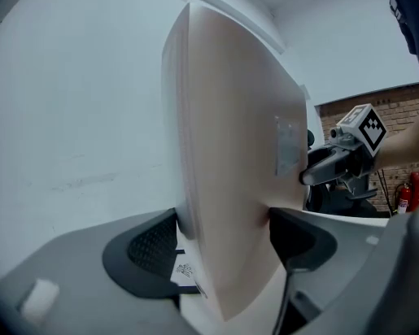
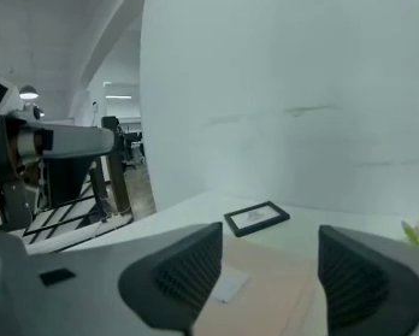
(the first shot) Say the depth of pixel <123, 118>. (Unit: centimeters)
Roughly 30.9 cm.

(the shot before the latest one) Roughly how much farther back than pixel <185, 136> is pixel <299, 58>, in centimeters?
Roughly 83.6 cm.

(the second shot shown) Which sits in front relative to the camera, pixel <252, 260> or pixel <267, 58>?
Pixel <252, 260>.

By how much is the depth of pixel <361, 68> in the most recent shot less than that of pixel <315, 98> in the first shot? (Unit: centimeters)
64.3 cm.

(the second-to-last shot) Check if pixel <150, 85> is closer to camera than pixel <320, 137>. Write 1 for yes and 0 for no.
1

